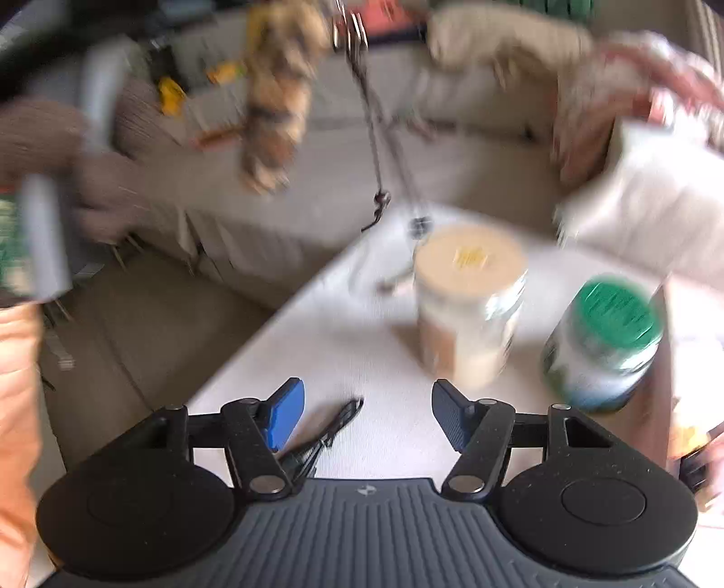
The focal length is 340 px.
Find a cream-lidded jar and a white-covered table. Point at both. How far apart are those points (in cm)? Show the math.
Cream-lidded jar: at (470, 306), depth: about 17.4 cm
White-covered table: at (326, 352), depth: about 29.1 cm
Gap across the image: about 9.9 cm
Depth gap = 29.1 - 17.4 = 11.7 cm
Distance = sqrt(gap across the image^2 + depth gap^2) = sqrt(9.9^2 + 11.7^2) = 15.3 cm
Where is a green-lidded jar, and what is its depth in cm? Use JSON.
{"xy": [606, 343], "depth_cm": 15.8}
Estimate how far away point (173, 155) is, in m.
1.31
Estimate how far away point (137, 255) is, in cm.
163.6
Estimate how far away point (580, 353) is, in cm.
16.7
